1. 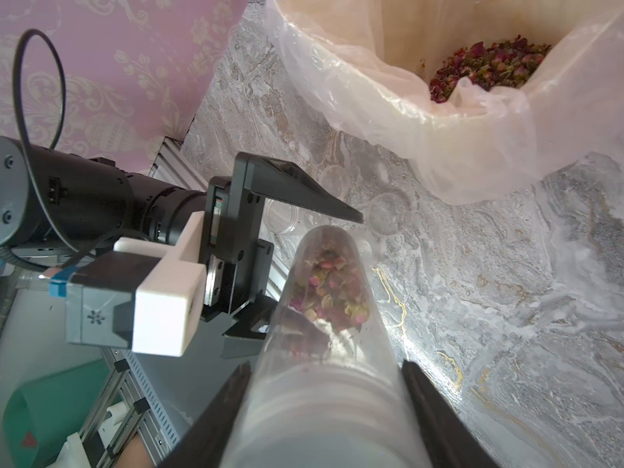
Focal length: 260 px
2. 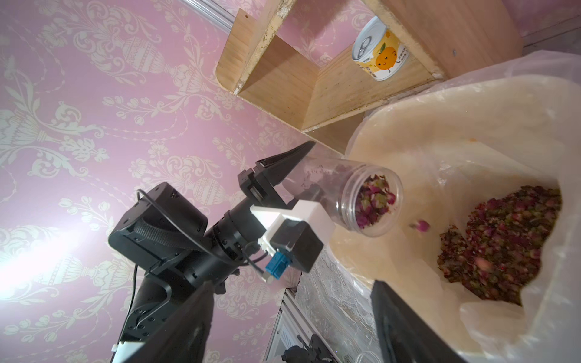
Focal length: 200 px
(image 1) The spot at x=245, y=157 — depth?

16.4 cm

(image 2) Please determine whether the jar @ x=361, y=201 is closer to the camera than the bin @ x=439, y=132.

yep

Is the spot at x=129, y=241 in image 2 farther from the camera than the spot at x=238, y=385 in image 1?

yep

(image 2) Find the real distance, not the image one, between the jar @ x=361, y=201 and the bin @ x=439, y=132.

20.1 cm

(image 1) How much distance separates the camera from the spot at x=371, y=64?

15.2 cm

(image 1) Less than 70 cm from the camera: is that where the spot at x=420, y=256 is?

yep

